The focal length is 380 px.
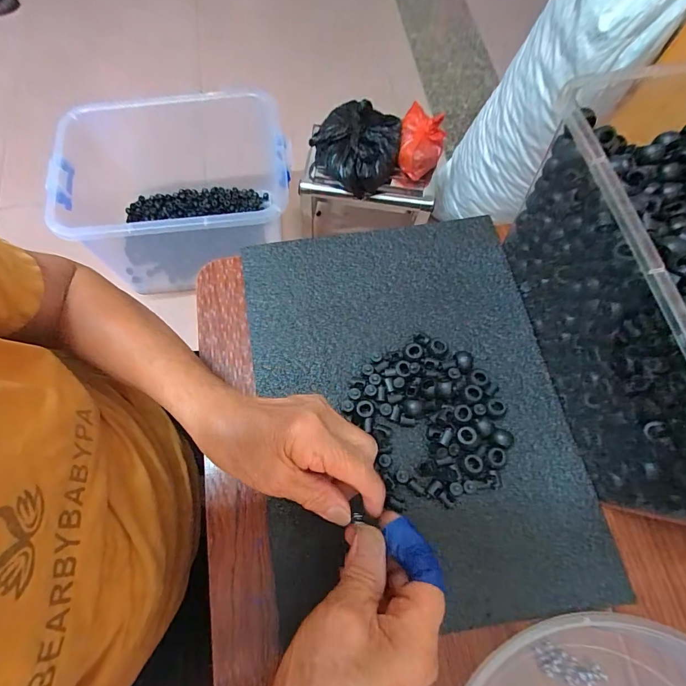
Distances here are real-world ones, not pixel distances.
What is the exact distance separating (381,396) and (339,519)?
0.348 ft

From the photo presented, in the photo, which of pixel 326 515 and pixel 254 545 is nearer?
pixel 326 515

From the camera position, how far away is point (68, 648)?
20.6 centimetres

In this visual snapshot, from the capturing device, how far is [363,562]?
217mm

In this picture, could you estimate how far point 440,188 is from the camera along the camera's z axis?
3.496ft

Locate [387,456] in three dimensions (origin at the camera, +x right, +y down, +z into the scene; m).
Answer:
(0.033, 0.089, 0.289)

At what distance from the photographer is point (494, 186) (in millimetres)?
843

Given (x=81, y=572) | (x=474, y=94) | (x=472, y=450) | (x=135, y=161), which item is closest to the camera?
(x=81, y=572)

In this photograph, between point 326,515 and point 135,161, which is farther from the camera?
point 135,161

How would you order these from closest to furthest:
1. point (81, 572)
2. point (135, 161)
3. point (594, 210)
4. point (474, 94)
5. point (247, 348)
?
point (81, 572) < point (594, 210) < point (247, 348) < point (135, 161) < point (474, 94)

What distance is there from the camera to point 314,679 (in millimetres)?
172

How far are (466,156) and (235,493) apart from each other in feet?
2.899

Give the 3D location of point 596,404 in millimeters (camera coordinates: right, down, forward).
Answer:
(183, 47, 292)

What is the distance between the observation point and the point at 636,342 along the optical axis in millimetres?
245

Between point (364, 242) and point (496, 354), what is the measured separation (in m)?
0.160

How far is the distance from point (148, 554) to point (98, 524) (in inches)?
2.24

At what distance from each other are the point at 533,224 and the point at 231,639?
398 mm

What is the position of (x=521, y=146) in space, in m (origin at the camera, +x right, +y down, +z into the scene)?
(0.315, -0.349, 0.731)

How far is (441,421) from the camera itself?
302mm

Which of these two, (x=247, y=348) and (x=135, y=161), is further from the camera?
(x=135, y=161)

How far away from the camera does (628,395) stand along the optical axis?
0.257m

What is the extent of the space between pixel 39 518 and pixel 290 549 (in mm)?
167

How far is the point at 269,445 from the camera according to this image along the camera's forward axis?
21.1 centimetres
